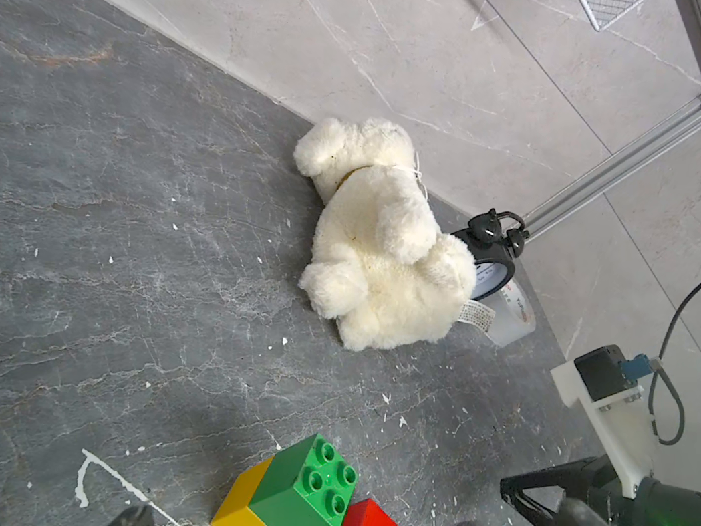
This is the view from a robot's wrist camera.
**How far is pixel (155, 500) from where the picture was taken?**
Roughly 234 mm.

**Tell me if pixel (79, 368) is nearer to the camera than 100 mm.**
no

**Looking at this photo, what's the depth of pixel (13, 144)?**
About 283 mm.

**distance from pixel (13, 144) to pixel (166, 107)?**
It's about 137 mm.

**What's the distance to pixel (166, 107) from the camera position?**
Pixel (166, 107) sits about 397 mm away.

**Tell me the distance between the camera and pixel (546, 154).**
Pixel (546, 154) sits about 793 mm away.

